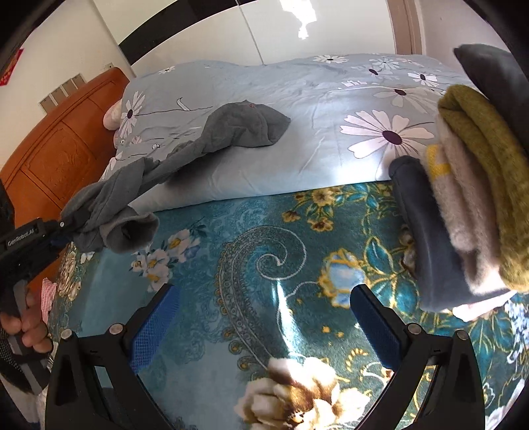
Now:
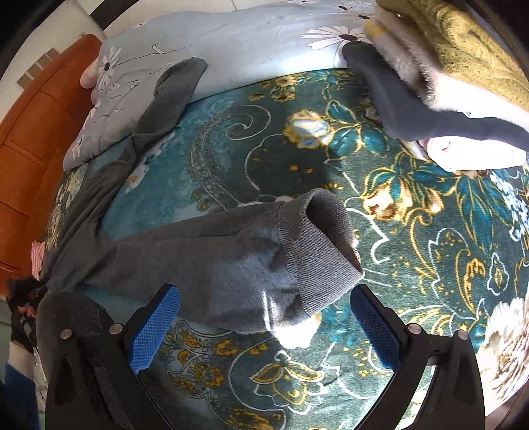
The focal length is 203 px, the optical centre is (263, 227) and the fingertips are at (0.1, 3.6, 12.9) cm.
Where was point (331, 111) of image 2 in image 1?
[370, 254]
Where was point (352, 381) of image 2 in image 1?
out of view
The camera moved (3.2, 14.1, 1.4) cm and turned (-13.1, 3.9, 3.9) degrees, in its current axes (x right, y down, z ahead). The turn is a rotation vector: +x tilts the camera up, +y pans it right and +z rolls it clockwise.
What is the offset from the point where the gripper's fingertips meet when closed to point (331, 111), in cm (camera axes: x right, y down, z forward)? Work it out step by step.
Same point in image 1: (370, 254)
Lens distortion: too large to triangulate
Depth by eye ≈ 25.5 cm
Right of the camera ≈ 10.1 cm
Down from the camera ≈ -17.3 cm
From the fingertips = (right, down, depth) - fingertips = (10.1, -17.3, 25.5) - (0.1, 3.6, 12.9) = (10.0, -20.9, 12.6) cm
Would closing now pinch that exact spot? no
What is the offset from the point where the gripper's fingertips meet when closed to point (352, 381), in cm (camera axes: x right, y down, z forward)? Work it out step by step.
Same point in image 1: out of view, so can't triangulate
Depth by eye ≈ 14.4 cm
Right of the camera ≈ 8.8 cm
Down from the camera ≈ 15.3 cm
From the fingertips = (right, down, depth) - fingertips = (8.8, 15.3, 14.4) - (0.1, 3.6, 12.9) = (8.7, 11.7, 1.5) cm
Would closing now pinch that exact spot? no
